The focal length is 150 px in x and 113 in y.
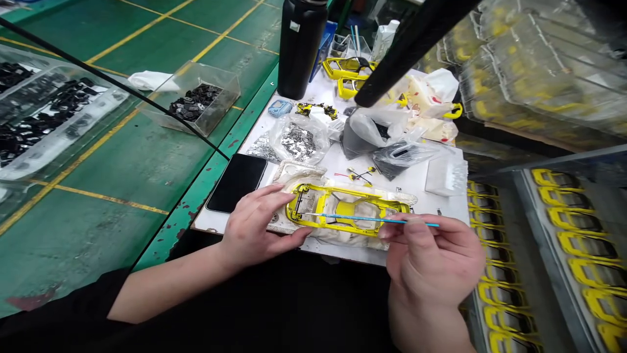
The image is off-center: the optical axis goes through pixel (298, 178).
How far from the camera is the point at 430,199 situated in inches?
15.54

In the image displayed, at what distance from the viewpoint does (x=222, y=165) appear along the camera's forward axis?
339mm

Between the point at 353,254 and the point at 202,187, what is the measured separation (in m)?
0.354

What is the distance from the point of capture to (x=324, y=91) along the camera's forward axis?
476mm

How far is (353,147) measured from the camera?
366mm

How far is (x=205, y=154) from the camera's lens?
0.342 meters

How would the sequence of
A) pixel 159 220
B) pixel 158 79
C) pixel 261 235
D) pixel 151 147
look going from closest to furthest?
pixel 261 235
pixel 159 220
pixel 151 147
pixel 158 79

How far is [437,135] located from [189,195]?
2.157 feet

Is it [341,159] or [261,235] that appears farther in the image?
[341,159]

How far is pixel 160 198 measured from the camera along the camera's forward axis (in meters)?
0.298

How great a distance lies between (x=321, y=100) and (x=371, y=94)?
12.05 inches

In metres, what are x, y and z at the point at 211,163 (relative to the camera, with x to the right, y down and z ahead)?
(-0.189, -0.042, 0.336)

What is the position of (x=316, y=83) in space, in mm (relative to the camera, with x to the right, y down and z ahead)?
(59, -397, 488)

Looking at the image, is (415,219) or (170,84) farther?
(170,84)

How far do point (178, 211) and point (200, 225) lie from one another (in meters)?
0.061

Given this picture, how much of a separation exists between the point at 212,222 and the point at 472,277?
361 mm

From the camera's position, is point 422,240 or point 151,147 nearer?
point 422,240

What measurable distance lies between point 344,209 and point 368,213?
2.16 inches

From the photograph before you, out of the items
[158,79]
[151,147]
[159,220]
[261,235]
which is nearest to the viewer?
[261,235]

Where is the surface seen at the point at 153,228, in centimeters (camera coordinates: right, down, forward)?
(-26.4, 12.1, 28.1)

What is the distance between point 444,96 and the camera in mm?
449

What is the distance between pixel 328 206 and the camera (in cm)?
31.7

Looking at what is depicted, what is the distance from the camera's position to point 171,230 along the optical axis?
0.280 meters
